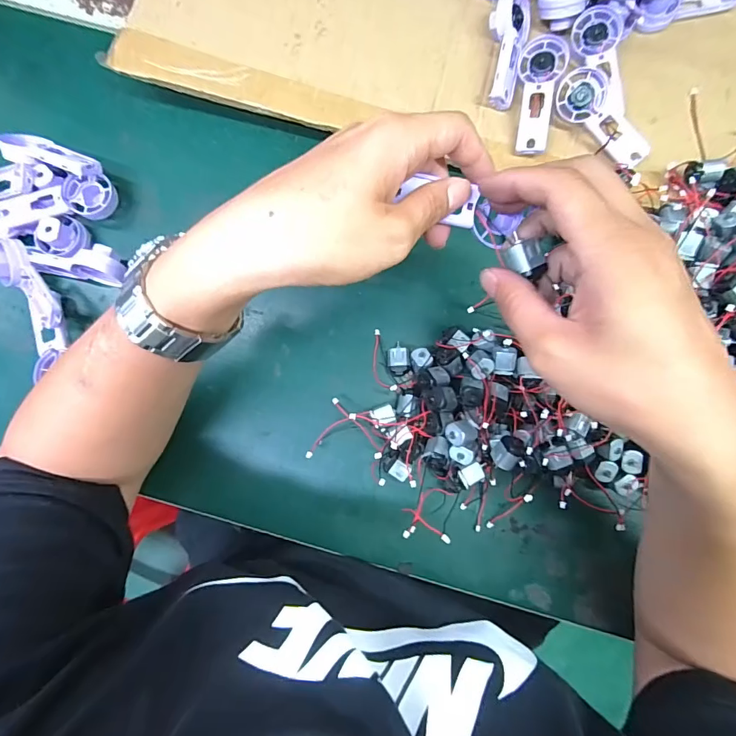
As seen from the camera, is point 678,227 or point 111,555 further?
point 678,227

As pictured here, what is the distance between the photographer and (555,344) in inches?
7.73

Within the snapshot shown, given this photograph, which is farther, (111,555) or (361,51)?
(361,51)

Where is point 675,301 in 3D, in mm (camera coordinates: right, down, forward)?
(123, -26, 172)

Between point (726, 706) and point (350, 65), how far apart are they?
1.701 ft

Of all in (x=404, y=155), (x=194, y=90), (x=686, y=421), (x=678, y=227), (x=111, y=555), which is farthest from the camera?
(x=194, y=90)

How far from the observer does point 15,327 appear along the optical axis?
15.36 inches

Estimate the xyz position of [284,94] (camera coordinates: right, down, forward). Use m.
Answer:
(-0.072, -0.235, 0.370)

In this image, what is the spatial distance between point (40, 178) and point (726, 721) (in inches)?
23.83

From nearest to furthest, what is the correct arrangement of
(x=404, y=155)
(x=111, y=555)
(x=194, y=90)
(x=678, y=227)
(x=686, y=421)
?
(x=686, y=421), (x=404, y=155), (x=111, y=555), (x=678, y=227), (x=194, y=90)

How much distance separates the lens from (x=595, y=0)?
14.67 inches

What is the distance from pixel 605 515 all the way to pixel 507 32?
0.410m

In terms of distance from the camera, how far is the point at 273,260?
0.189 metres

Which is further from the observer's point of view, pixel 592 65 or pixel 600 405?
pixel 592 65

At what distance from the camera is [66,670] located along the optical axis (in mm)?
196

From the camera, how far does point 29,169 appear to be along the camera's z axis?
365 mm

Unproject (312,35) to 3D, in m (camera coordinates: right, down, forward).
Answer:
(-0.049, -0.294, 0.380)

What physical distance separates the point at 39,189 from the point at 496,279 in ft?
1.279

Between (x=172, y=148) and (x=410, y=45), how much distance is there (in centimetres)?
23.8

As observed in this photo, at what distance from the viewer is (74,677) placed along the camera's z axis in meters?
0.192

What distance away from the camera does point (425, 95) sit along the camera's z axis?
38.0 centimetres

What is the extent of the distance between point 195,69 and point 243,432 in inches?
12.33

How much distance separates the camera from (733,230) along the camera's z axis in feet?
1.023
